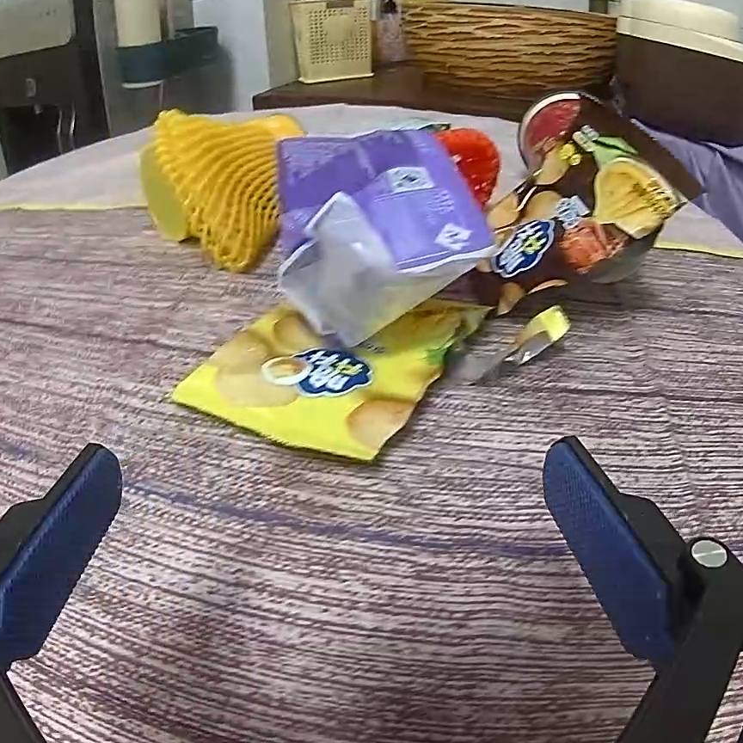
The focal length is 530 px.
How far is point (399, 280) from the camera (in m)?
0.207
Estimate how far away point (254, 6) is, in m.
0.829
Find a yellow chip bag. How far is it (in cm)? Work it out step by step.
Location: (285, 383)
Endpoints: (174, 389), (436, 378)
Apparent size = √((436 − 174)² + (389 − 378)²) = 262 px
Real size ≈ 11.4 cm
Depth = focal length × real size ÷ apparent size = 530 × 11.4 ÷ 262 = 23.1 cm
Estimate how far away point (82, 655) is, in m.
0.125
